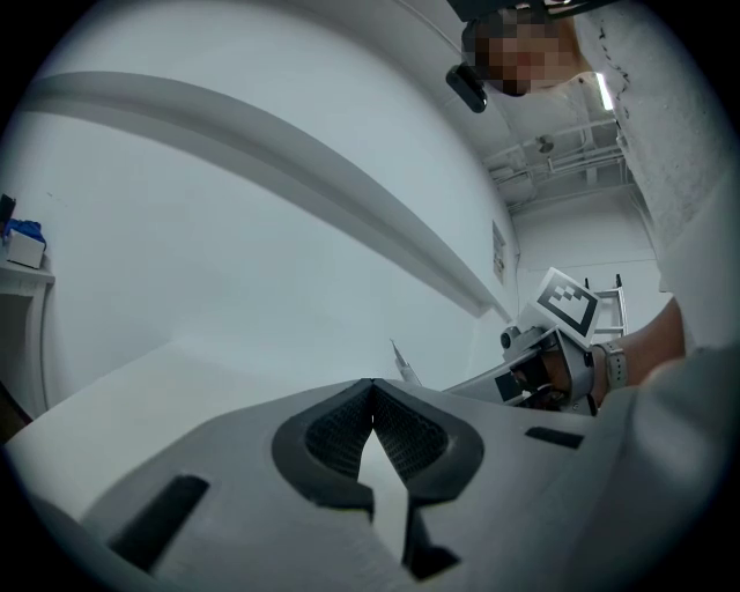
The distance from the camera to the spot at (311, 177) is 57.9cm.
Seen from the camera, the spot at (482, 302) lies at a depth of 138.4cm.
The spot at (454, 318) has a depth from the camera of 112.1cm.
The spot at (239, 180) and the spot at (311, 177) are 26.1cm apart.
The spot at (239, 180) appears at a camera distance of 43.3cm.
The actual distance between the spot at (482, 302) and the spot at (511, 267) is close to 82.5cm.
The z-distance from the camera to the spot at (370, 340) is 70.9cm.
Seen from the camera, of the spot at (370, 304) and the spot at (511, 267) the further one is the spot at (511, 267).
